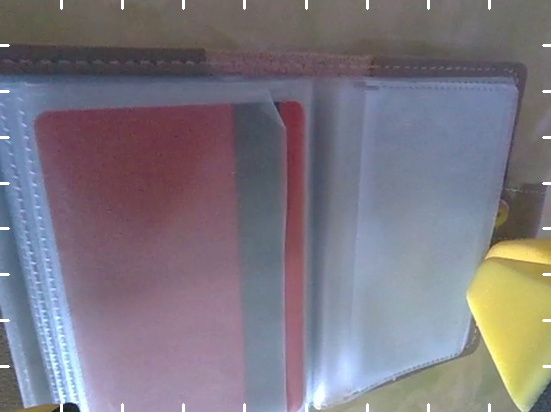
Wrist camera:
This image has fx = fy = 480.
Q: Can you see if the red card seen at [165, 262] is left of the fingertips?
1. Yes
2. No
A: 1. Yes
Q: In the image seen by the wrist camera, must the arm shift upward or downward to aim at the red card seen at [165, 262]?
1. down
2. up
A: 2. up
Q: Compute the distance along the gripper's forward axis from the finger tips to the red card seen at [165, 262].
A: 2 centimeters
